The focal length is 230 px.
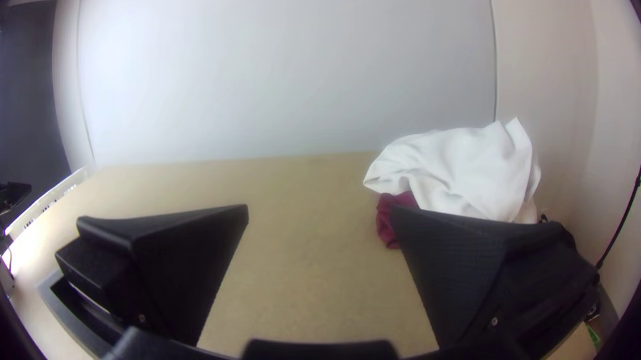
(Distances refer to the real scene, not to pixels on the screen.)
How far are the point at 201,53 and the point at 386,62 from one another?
0.545 meters

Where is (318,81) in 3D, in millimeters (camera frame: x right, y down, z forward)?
(-8, -196, 609)

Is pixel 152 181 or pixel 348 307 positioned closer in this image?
pixel 348 307

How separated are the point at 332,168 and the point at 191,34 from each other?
0.582 meters

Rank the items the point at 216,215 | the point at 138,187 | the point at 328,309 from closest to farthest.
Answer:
the point at 216,215 → the point at 328,309 → the point at 138,187

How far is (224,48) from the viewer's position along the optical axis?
574 mm

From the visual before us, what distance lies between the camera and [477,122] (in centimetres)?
63.1

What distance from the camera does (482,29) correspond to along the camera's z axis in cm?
51.7

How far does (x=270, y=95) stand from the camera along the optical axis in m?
0.627

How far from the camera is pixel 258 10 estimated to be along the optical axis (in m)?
0.532

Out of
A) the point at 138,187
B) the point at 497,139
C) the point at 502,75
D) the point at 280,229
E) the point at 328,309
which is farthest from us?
the point at 502,75

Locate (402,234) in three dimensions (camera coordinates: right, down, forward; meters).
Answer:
(0.037, 0.037, 0.095)

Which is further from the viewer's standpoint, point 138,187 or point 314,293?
point 138,187

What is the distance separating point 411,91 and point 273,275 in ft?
1.919

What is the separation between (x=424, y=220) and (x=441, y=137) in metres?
0.282

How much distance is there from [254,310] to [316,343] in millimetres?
78

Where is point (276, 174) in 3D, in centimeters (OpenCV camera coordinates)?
(-9.4, 4.6, 48.2)

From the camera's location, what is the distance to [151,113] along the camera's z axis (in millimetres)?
650

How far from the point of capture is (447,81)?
59.1 centimetres

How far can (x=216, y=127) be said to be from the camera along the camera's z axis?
66.4 cm

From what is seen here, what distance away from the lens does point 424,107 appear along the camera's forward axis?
624 millimetres

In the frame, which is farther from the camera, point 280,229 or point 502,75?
point 502,75

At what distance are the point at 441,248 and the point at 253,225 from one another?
0.303 m
